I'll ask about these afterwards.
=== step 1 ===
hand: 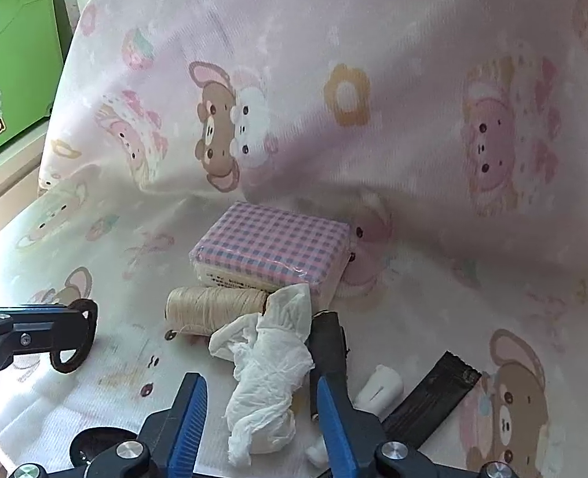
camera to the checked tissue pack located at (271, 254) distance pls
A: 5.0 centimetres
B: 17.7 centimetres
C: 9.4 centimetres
B
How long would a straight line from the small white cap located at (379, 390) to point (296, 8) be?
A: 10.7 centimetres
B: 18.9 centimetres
B
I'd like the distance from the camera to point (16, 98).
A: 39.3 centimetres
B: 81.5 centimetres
A
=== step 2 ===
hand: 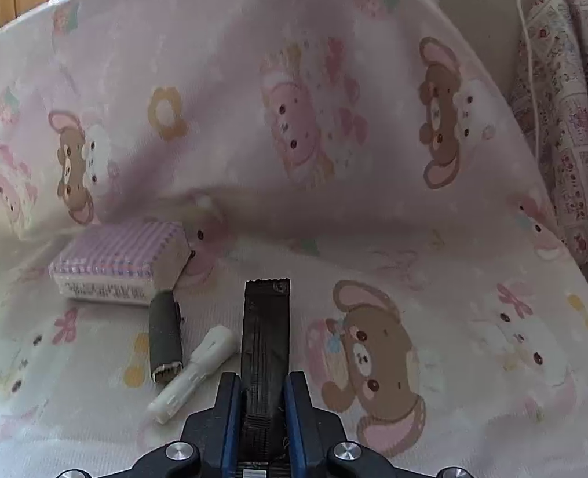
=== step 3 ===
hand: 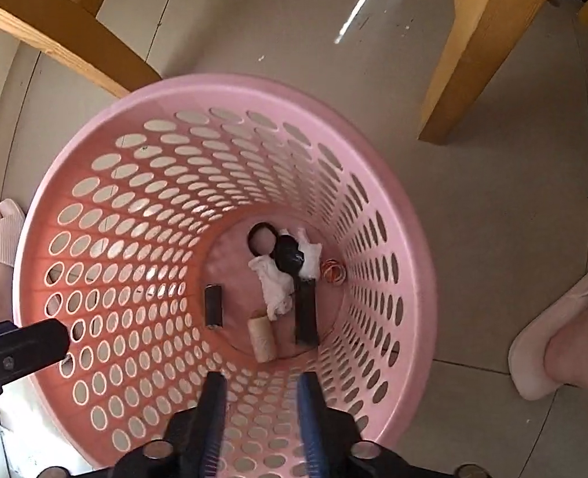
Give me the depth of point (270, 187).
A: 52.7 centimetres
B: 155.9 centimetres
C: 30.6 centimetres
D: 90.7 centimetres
C
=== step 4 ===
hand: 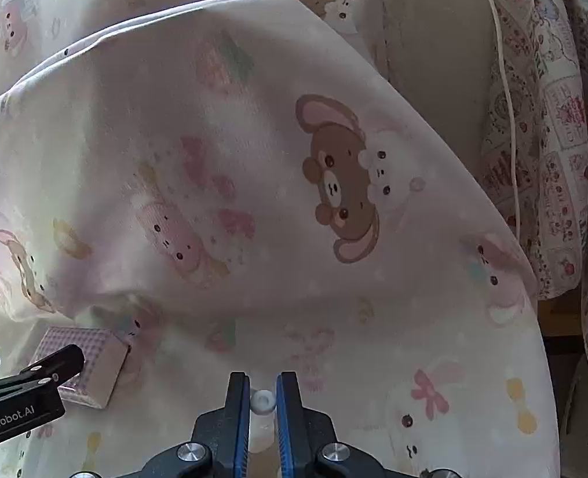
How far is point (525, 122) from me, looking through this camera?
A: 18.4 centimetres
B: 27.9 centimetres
B
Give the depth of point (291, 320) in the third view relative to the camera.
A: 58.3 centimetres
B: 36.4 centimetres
B
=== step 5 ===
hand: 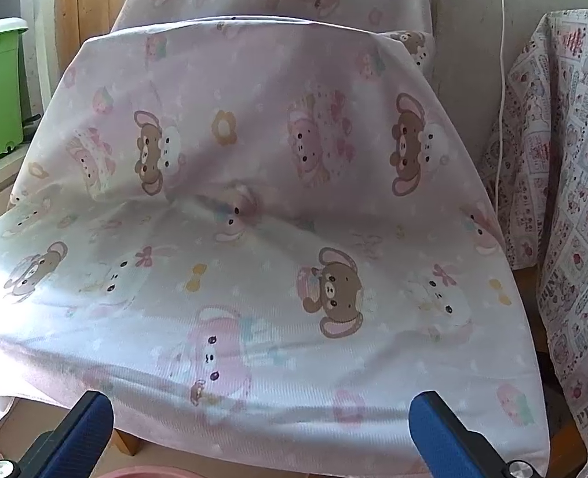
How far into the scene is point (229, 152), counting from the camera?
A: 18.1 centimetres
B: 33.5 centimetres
B
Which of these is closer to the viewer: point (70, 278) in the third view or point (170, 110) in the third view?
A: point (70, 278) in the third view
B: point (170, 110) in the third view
B
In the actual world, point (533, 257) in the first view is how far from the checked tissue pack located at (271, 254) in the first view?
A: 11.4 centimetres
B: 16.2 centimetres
B
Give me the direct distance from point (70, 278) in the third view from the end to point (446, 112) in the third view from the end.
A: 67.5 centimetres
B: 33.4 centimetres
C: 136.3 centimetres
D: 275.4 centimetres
B
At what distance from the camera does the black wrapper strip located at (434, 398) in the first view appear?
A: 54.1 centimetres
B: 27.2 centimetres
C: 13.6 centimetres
C
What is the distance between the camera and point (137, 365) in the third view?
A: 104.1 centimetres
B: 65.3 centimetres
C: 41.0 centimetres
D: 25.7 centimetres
D
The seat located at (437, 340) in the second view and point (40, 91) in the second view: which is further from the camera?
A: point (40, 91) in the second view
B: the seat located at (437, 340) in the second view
A
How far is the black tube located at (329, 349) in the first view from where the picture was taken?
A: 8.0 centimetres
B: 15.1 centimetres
B
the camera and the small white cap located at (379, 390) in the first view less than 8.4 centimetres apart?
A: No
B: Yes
A
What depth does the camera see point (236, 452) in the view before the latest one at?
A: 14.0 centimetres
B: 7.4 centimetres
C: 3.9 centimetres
B
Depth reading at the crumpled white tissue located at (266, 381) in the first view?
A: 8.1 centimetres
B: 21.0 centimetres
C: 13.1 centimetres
C
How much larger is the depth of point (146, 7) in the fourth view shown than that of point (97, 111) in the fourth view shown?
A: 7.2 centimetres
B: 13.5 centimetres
B
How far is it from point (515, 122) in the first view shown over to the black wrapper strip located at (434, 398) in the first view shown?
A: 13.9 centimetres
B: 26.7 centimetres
A
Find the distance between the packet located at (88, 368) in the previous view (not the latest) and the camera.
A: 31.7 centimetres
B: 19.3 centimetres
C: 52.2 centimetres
B
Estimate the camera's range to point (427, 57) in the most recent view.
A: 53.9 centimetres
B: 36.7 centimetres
B
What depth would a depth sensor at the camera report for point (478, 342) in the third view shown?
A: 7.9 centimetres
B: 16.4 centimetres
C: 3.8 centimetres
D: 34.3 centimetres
D
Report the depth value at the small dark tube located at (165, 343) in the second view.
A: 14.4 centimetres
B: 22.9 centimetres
A
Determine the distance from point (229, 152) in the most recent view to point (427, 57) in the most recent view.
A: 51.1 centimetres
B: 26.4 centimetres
B
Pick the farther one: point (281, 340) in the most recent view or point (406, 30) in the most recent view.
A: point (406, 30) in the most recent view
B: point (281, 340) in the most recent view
A
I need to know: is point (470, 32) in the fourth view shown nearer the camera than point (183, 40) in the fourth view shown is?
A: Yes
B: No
B
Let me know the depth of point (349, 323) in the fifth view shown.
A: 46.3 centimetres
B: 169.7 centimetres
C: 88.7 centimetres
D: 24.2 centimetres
D
